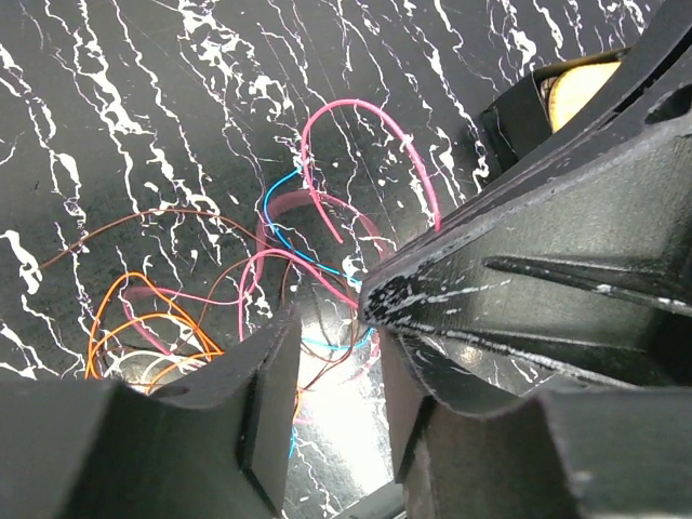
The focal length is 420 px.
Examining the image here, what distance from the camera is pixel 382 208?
0.415m

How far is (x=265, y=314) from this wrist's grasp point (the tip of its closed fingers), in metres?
0.234

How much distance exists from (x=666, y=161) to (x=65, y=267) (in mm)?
382

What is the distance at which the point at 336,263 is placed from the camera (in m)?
0.395

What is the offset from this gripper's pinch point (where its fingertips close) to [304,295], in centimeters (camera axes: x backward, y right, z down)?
(-23.3, -3.7, 1.0)

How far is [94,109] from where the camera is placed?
1.162ft

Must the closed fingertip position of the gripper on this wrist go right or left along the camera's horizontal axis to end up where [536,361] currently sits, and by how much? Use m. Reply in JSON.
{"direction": "right", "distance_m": 0.049}

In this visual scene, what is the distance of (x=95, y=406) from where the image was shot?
35 millimetres

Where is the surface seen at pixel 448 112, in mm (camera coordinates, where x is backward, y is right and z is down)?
(-451, 108, -162)

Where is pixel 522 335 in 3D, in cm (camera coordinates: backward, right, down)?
(-10.7, 4.5, 1.8)

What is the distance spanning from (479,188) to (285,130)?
0.210 metres

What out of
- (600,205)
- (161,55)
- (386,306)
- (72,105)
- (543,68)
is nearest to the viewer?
(600,205)

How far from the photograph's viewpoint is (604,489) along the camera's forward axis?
0.030 meters

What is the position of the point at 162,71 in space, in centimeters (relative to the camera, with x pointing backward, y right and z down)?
(-37.4, -16.5, -17.2)

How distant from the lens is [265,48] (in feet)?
1.325

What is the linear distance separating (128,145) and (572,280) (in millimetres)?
370

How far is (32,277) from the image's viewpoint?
32.6 cm

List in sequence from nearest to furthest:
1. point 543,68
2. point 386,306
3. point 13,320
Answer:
1. point 386,306
2. point 13,320
3. point 543,68

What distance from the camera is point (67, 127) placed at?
0.347 meters

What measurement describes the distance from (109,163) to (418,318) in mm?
341

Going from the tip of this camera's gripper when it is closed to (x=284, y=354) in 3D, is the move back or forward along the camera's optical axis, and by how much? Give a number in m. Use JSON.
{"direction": "back", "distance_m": 0.035}

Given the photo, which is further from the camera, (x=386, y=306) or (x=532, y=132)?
(x=532, y=132)

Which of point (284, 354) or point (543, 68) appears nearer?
point (284, 354)

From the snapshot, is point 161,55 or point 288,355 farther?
point 161,55

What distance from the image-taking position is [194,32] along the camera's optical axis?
0.386 m

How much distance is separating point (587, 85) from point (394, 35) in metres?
0.208

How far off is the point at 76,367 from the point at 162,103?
0.232 metres
